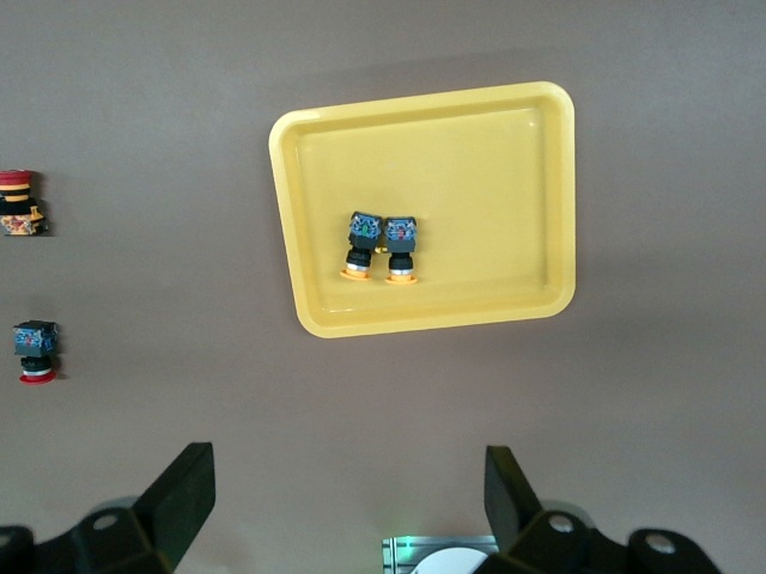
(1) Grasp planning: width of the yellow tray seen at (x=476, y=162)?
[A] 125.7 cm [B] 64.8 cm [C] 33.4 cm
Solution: [C]
